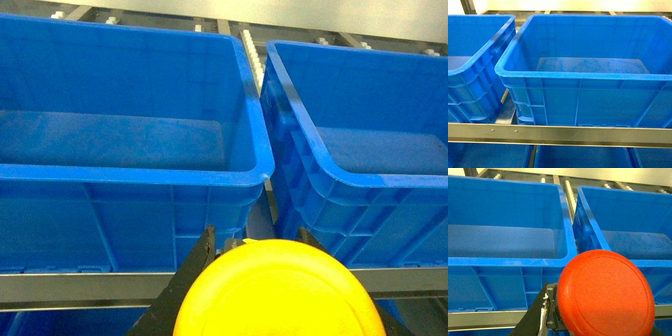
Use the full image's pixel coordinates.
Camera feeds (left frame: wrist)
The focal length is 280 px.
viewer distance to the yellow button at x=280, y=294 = 7 centimeters.
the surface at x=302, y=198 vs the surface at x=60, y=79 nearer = The surface at x=302, y=198.
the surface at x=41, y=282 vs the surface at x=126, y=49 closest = The surface at x=41, y=282.
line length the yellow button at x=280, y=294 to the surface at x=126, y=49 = 46 centimeters.
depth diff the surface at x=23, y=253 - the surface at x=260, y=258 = 19 centimeters.
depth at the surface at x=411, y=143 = 58 centimeters.
